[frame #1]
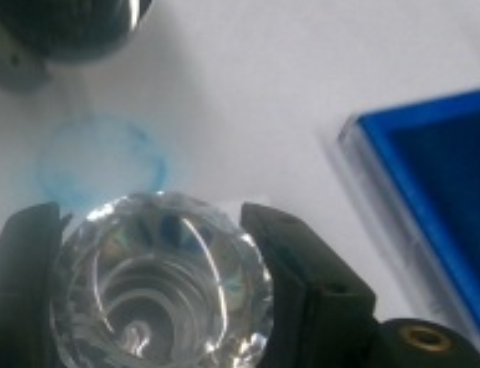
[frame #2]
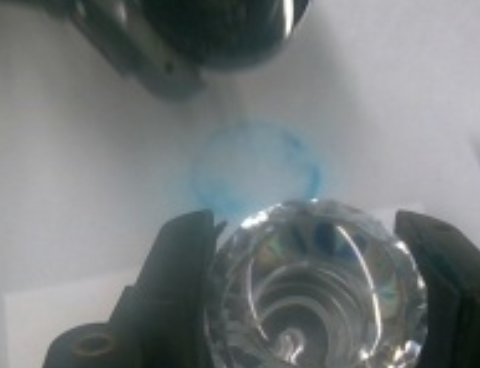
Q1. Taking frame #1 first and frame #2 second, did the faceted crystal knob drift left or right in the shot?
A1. right

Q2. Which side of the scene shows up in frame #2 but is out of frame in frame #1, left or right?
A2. left

